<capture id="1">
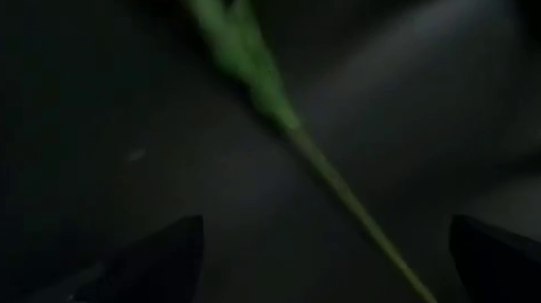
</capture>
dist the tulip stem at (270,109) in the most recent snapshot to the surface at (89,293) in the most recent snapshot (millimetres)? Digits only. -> 187
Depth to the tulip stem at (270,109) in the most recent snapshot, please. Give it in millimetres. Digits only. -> 240
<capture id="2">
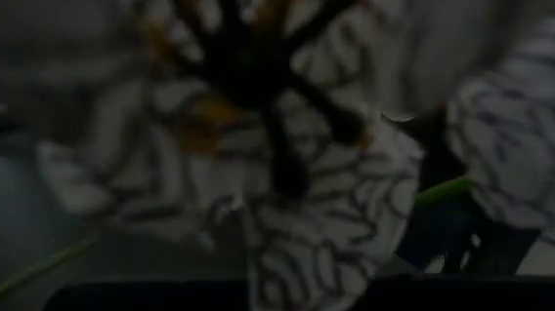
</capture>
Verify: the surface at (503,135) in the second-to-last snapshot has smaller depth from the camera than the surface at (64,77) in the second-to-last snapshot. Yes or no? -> no
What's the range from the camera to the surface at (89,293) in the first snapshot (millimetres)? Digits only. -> 63
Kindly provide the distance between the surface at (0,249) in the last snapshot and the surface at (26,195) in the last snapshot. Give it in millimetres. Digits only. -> 117
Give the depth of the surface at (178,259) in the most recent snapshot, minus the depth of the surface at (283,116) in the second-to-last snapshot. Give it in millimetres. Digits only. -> 220
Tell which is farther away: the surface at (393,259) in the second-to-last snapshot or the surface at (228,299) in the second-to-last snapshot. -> surface at (393,259) in the second-to-last snapshot
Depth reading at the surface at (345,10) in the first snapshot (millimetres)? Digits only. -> 305
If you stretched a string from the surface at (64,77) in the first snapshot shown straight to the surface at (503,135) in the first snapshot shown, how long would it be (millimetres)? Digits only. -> 396
